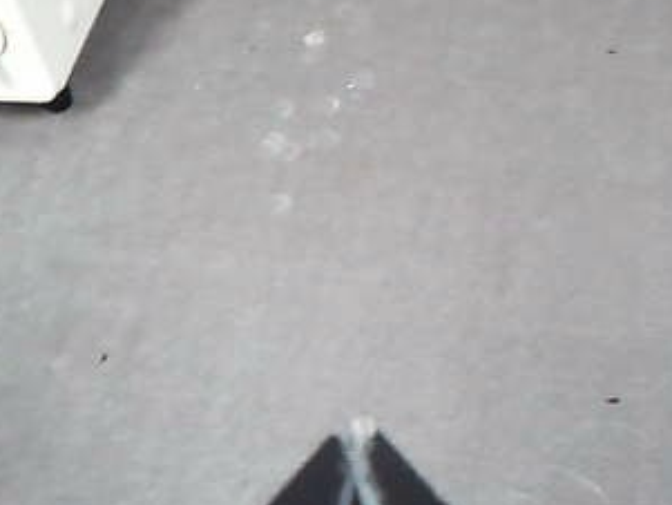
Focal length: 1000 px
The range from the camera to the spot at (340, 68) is 62.0 cm.
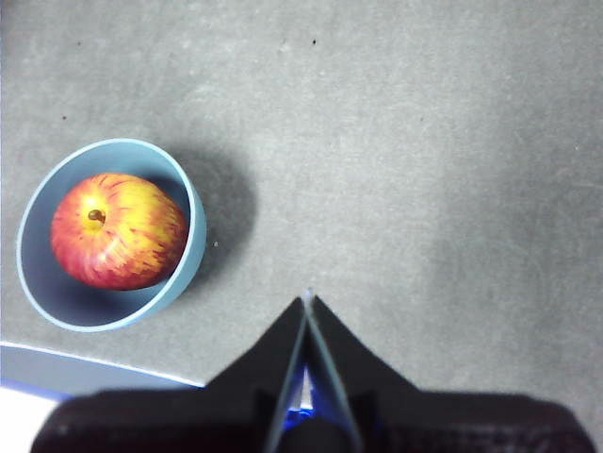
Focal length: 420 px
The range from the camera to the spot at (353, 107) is 30.5 cm.
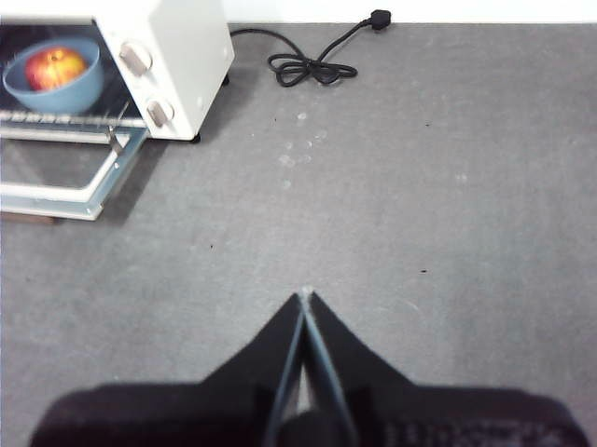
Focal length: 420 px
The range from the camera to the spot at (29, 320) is 46.4 cm.
